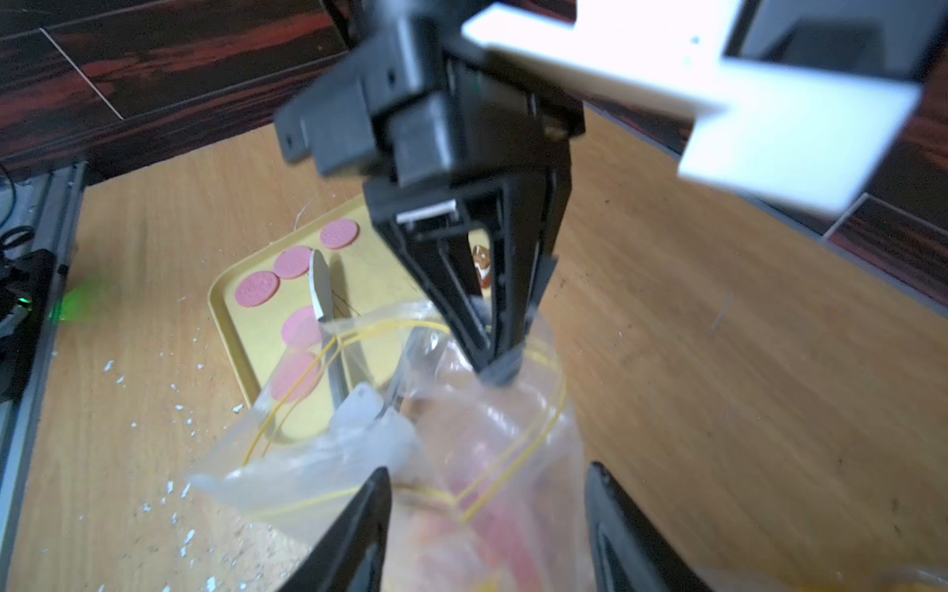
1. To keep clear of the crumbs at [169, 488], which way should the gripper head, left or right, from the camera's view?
right
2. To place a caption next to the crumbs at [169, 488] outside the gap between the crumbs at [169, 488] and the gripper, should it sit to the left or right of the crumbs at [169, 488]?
left
